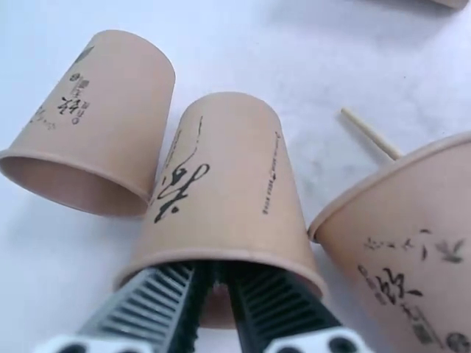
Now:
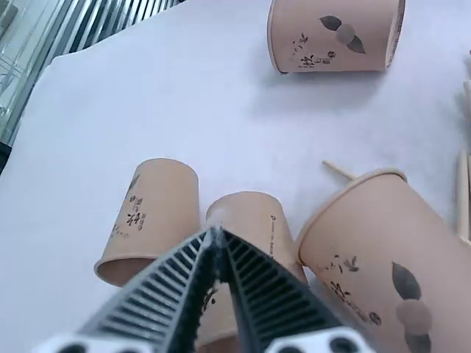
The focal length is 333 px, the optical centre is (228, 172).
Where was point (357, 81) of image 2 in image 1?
[420, 13]
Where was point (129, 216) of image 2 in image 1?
[64, 101]
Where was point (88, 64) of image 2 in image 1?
out of view
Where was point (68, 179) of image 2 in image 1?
out of view
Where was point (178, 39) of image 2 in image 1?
out of view
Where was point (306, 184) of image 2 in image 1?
[315, 128]
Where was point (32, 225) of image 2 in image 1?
out of view
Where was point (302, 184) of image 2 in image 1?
[310, 126]
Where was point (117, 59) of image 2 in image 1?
out of view
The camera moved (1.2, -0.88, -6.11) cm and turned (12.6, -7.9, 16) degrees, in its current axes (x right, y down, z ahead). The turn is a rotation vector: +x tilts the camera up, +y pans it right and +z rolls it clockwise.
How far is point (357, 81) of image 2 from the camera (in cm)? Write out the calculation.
Same point in image 1: (420, 13)
Lens distortion: small
Corrected for the turn = (420, 13) rotated by (-12.6, 7.9, -16) degrees = (421, 35)
Shift in x = 421 − 357 = 64 px
Pixels from centre = 421 − 228 = 193 px
Depth = (focal length × move right − pixels from centre × move ahead) ÷ shift = (333 × 1.2 − 193 × (-6.11)) ÷ 64 = (399.6 − (-1179.23)) ÷ 64 = 1578.83 ÷ 64 = 24.7 cm
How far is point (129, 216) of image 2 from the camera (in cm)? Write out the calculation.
Same point in image 1: (64, 101)
Lens distortion: small
Corrected for the turn = (64, 101) rotated by (-12.6, 7.9, -16) degrees = (116, 215)
Shift in x = 116 − 129 = -13 px
Pixels from centre = 116 − 228 = -112 px
Depth = (focal length × move right − pixels from centre × move ahead) ÷ shift = (333 × 1.2 − (-112) × (-6.11)) ÷ (-13) = (399.6 − 684.32) ÷ (-13) = -284.72 ÷ (-13) = 21.9 cm
